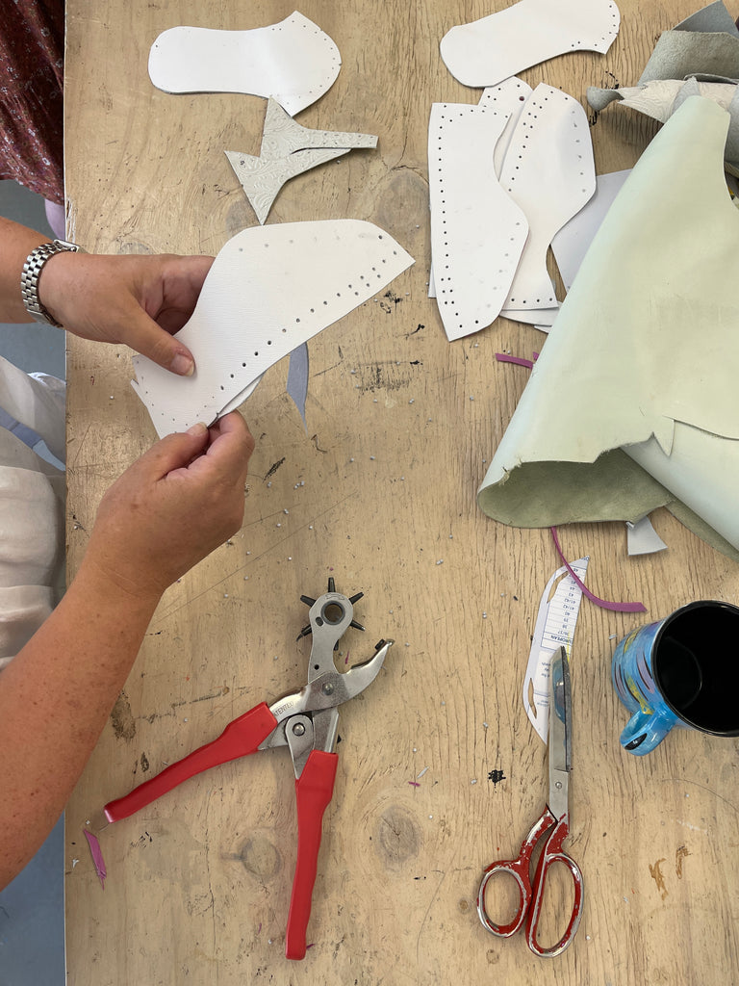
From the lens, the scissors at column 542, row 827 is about 0.554 m away.
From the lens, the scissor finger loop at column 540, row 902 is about 0.544 m away.
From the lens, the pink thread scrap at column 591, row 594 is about 0.591 m away.
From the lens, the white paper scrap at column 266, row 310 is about 0.522 m away.
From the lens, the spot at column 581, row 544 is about 0.600 m away.
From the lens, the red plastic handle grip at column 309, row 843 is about 0.545 m away.
